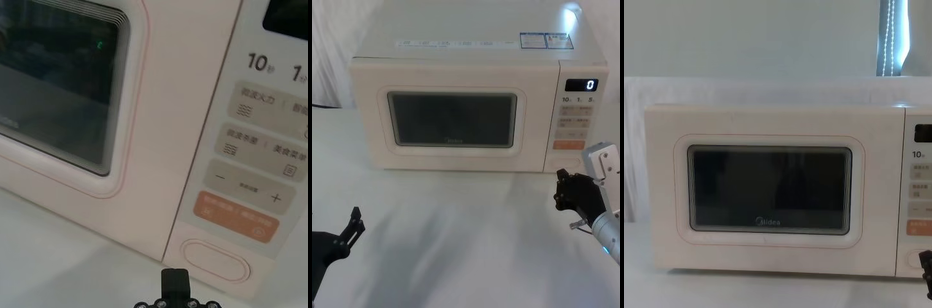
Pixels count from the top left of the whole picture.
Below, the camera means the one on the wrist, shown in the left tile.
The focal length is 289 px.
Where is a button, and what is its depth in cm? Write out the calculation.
Pixel: (215, 260)
Edge pixels: (183, 246), (248, 276)
Size in the image = √((248 - 183)² + (276 - 246)²) = 72 px
Real size ≈ 5.6 cm
Distance from the camera = focal length × real size / size in the image = 289 × 5.6 / 72 = 22.5 cm
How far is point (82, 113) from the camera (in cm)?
22.4
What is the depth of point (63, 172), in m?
0.25
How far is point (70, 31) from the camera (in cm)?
19.5
